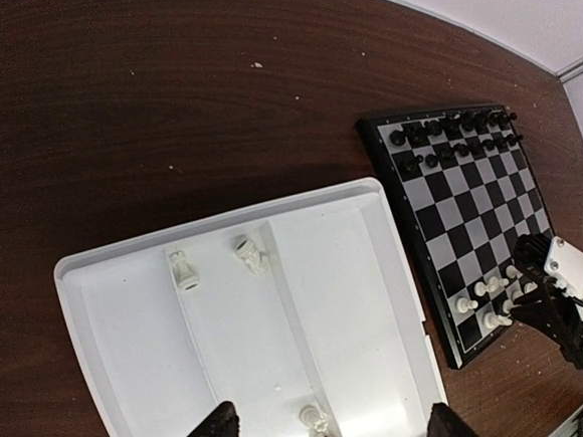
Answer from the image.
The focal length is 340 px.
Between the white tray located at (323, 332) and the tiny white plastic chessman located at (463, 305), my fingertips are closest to the white tray.
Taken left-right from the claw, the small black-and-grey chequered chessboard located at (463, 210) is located 15 cm to the right.
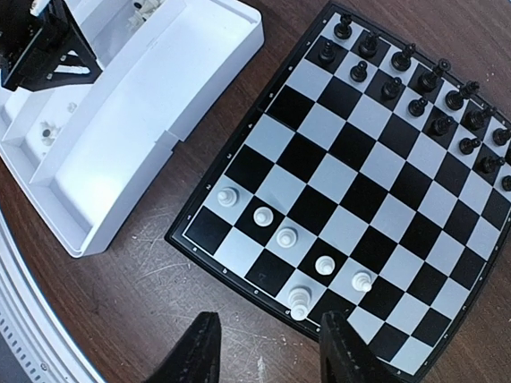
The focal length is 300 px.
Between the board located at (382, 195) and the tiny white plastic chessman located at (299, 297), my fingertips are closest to the tiny white plastic chessman.
